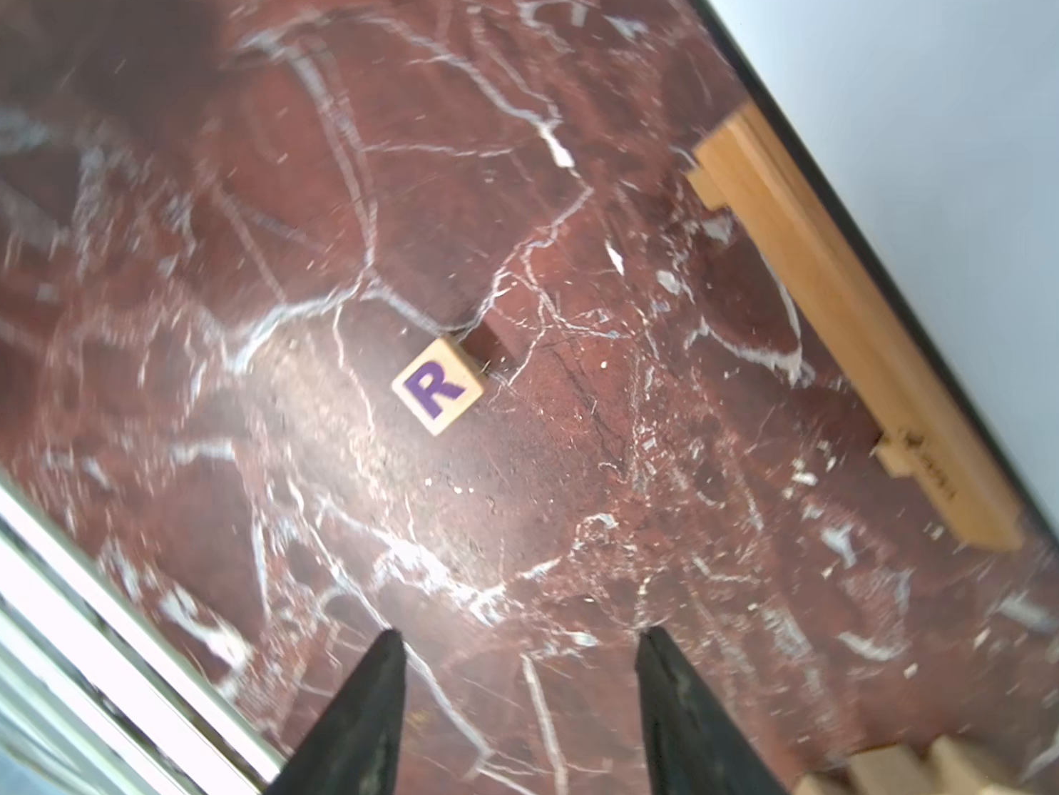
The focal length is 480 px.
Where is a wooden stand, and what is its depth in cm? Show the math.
Position in the image: (747, 175)
Edge pixels: (714, 131), (998, 550)
Apparent span = sqrt((998 - 714)^2 + (550 - 131)^2) = 506 px
Physical span ≈ 19.0 cm
Distance from the camera = focal length * physical span / apparent span = 480 * 19.0 / 506 = 18.0 cm
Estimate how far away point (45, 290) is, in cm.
22.6
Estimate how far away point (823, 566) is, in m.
0.254
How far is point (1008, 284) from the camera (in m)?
0.153
